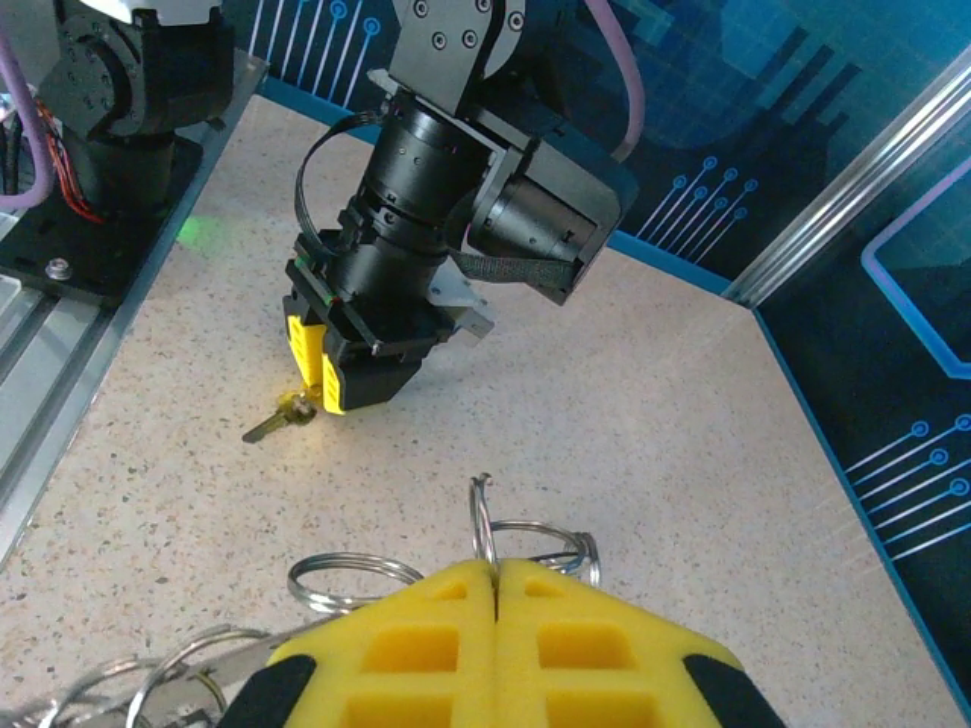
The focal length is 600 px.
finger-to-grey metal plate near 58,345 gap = 35.1 centimeters
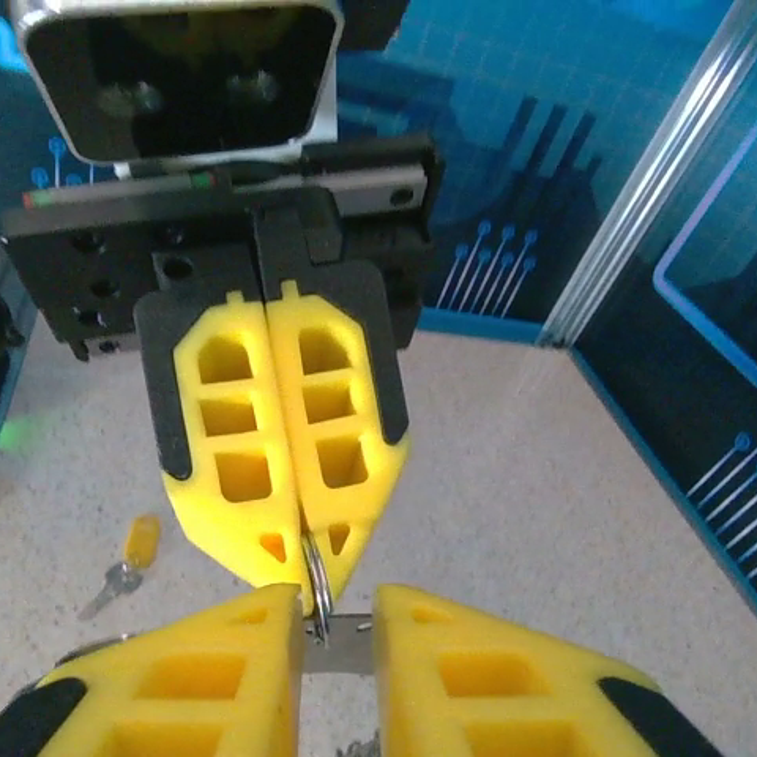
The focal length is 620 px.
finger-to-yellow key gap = 42.3 centimeters
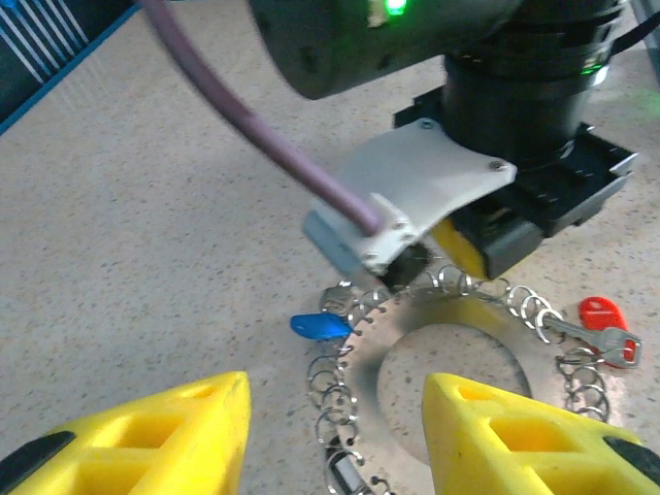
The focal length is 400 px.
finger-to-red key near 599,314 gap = 23.0 centimeters
